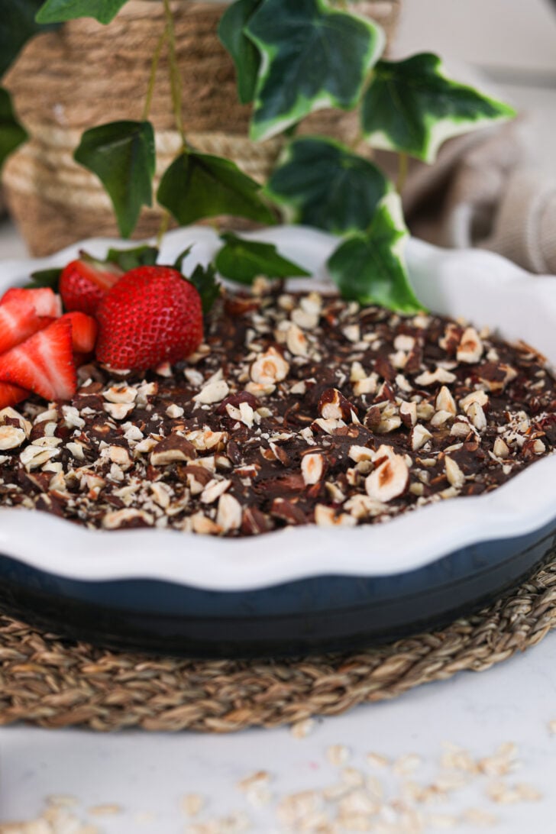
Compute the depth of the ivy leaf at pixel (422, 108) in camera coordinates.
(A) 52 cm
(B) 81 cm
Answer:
A
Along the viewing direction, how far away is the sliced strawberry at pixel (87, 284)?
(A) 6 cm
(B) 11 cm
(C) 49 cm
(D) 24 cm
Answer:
C
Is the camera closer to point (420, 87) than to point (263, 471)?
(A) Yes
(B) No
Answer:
B
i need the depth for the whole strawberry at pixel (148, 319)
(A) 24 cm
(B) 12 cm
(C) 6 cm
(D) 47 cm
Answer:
D
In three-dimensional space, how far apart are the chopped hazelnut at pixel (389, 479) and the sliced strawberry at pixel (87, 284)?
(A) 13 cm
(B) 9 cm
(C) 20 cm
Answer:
A
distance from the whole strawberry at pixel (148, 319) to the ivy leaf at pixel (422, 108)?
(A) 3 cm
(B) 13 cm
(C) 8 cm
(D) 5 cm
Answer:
B
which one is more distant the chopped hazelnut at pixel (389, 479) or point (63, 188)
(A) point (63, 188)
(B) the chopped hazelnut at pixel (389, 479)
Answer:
A
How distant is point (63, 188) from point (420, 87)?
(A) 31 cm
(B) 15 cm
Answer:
B
